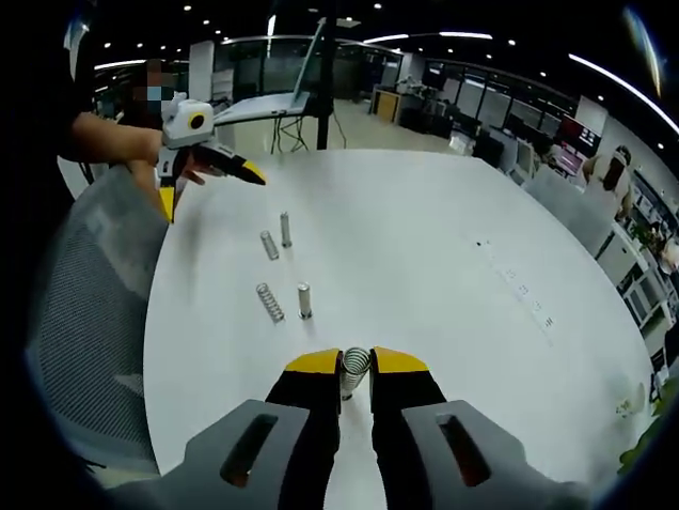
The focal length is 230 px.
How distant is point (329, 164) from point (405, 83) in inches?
212.16

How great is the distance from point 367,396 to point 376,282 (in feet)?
0.508

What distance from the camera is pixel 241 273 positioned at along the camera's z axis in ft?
0.975

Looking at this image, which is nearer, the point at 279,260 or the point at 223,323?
the point at 223,323

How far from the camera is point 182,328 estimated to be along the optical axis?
0.222 meters

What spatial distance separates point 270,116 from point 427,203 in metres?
0.431

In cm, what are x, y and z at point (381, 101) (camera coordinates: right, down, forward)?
(91.8, -346.8, 419.0)

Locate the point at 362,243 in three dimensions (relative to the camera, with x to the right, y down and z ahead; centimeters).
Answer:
(3.7, -1.9, 36.4)

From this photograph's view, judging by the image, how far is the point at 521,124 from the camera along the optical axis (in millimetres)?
2799

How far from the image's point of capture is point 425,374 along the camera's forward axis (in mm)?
76

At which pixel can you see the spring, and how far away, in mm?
(357, 359), 116 mm

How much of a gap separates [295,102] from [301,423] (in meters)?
0.603

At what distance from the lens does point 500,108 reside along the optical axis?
3.245 metres

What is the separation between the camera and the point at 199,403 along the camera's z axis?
0.540 feet

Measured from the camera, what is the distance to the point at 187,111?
20.4cm

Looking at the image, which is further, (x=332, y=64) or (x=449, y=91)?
(x=449, y=91)

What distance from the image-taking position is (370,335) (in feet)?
0.822

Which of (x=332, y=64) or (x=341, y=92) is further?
(x=341, y=92)
